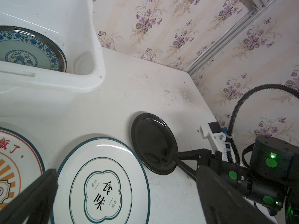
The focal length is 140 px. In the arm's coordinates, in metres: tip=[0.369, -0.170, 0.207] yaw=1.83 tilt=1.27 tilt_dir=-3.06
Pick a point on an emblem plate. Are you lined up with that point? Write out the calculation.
Emblem plate: at (101, 185)
Spot straight below the gripper: (65, 212)
Offset right in the picture ≈ 0.054 m
Offset up in the picture ≈ 0.040 m
Picture right, in the arm's axes = (cos(yaw), sin(yaw)) = (cos(1.83), sin(1.83)) = (-0.256, 0.967)
Picture up, in the arm's axes = (-sin(yaw), cos(yaw)) = (-0.967, -0.256)
Move = offset right * picture right + offset up * picture up = 0.054 * (-0.256, 0.967) + 0.040 * (-0.967, -0.256) = (-0.053, 0.042) m
Target = tip + move = (0.369, -0.170) + (-0.053, 0.042) = (0.316, -0.128) m
Distance to move = sqrt((-0.053)^2 + 0.042^2) = 0.068 m
Lined up (within 0.02 m)? 0.068 >= 0.02, so no
